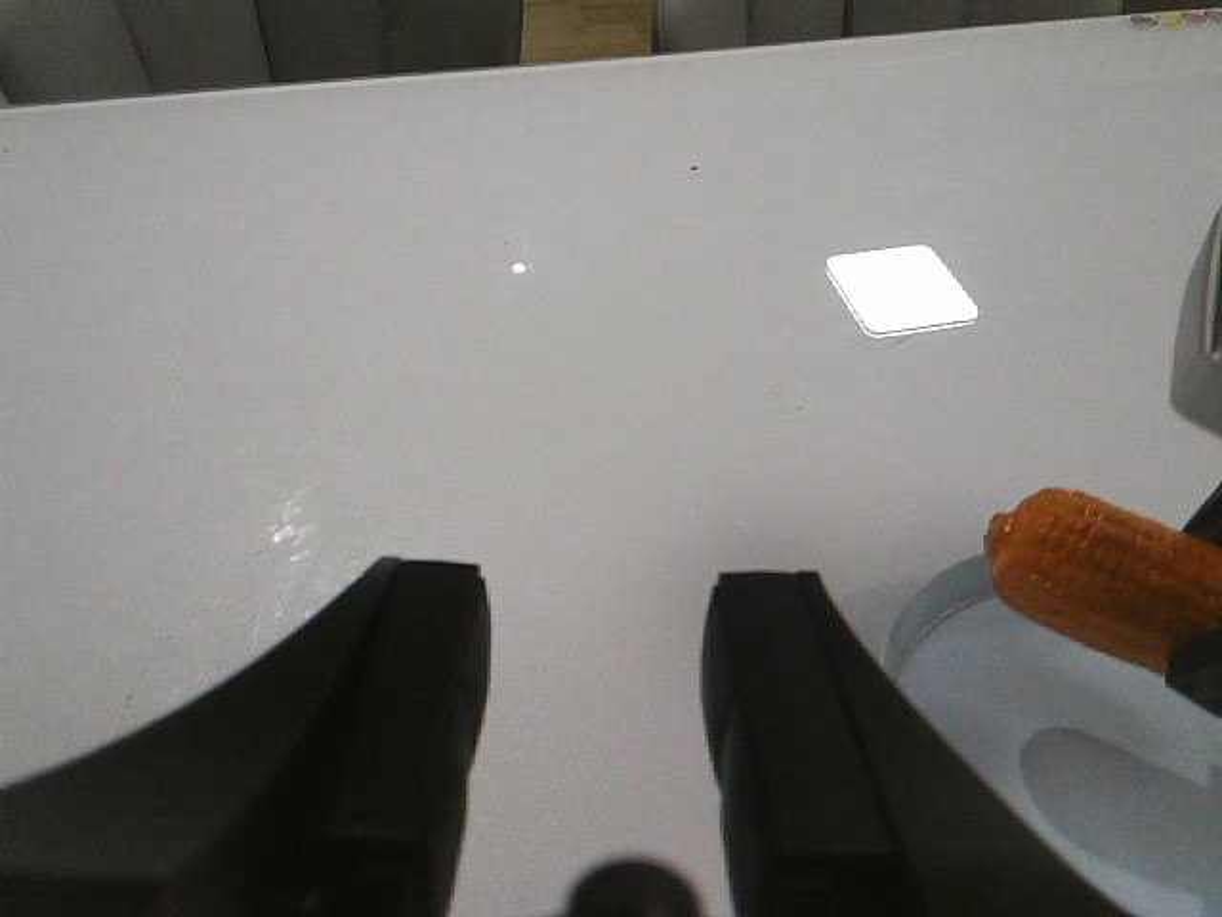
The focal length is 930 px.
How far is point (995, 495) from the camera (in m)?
0.479
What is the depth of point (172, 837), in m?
0.063
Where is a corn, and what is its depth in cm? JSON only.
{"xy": [1096, 572], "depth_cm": 32.2}
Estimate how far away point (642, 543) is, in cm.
45.2
